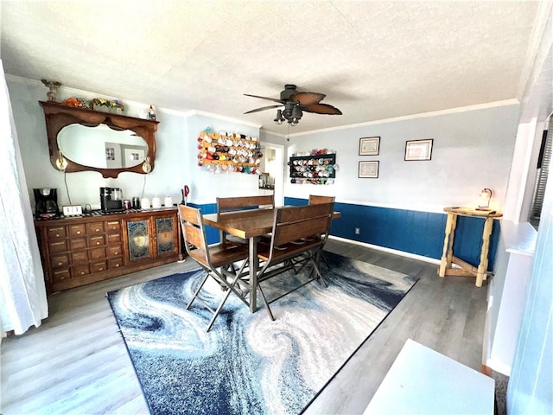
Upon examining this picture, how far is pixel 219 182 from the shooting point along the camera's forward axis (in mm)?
3809

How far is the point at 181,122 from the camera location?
353cm

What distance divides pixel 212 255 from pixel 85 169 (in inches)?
82.3

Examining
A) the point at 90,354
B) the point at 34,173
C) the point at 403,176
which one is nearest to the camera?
the point at 90,354

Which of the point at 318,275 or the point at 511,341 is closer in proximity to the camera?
the point at 511,341

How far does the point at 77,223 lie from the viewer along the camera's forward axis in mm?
2373

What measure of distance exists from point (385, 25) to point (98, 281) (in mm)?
3591

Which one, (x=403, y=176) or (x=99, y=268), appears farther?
(x=403, y=176)

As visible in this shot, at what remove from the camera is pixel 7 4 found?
50.3 inches

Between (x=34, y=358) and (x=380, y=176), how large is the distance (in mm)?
4419

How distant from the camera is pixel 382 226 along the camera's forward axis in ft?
12.5

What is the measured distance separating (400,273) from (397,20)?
269cm

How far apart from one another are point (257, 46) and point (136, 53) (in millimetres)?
998

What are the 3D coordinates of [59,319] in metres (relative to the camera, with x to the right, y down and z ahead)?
(-1.86, 0.96, 1.90)

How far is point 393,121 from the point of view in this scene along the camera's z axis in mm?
3590

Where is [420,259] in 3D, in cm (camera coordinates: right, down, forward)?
(221, 80, 341)

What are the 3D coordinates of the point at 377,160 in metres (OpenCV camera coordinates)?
(1.74, -0.81, 3.84)

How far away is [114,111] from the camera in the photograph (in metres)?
2.85

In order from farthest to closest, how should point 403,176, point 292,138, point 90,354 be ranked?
point 292,138 → point 403,176 → point 90,354

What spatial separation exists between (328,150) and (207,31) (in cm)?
333

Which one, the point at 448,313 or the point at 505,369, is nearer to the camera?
the point at 505,369

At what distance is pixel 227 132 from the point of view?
3719 millimetres

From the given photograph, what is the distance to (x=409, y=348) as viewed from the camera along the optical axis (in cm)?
106
